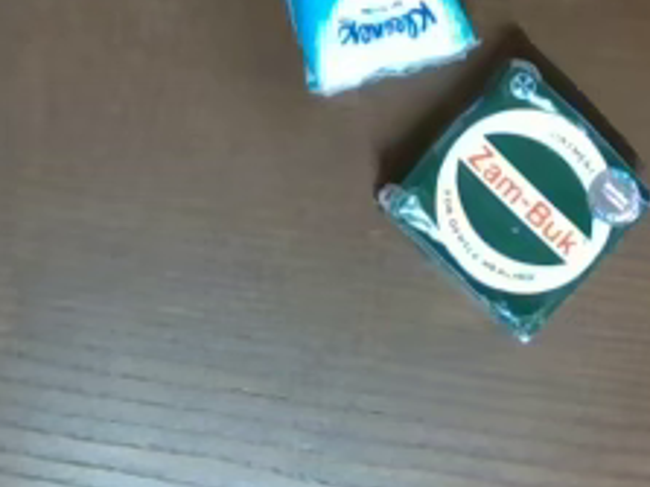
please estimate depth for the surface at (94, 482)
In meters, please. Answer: 0.309 meters.
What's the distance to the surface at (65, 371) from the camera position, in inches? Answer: 12.1 inches.
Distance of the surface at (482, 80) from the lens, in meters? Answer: 0.307 meters.
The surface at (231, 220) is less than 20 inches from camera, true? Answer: Yep.
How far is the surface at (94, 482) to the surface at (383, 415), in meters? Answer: 0.094 meters.
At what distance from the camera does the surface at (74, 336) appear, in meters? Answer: 0.307 meters.
